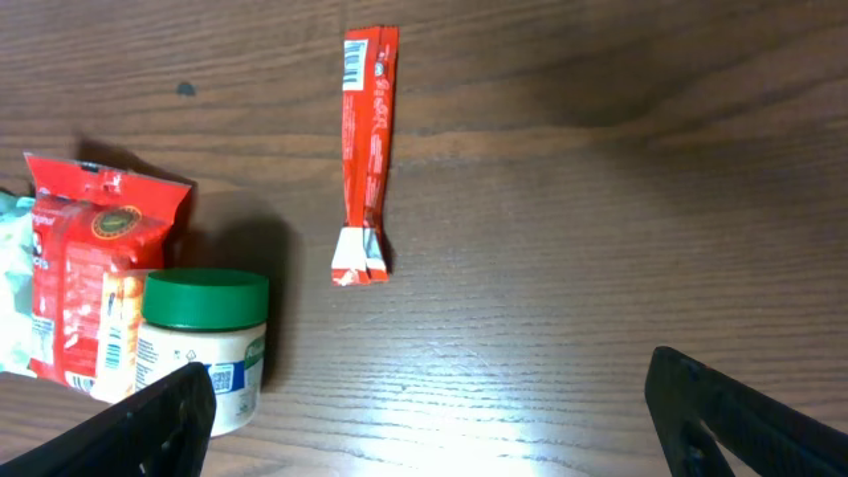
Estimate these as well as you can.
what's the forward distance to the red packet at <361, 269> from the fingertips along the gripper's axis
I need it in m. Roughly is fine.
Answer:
The red packet at <361, 269> is 0.15 metres ahead.
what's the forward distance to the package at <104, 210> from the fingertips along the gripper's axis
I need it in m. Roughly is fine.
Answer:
The package at <104, 210> is 0.19 metres ahead.
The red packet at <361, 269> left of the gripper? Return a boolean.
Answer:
True
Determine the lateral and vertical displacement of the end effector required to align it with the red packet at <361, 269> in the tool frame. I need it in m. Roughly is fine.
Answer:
Go 0.03 metres to the left and 0.05 metres down.
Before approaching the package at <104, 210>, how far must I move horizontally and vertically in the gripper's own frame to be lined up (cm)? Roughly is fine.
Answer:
The sideways and vertical offset from the gripper's axis to the package at <104, 210> is 21 centimetres to the left and 3 centimetres down.
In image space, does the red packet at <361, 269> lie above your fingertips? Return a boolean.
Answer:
True.
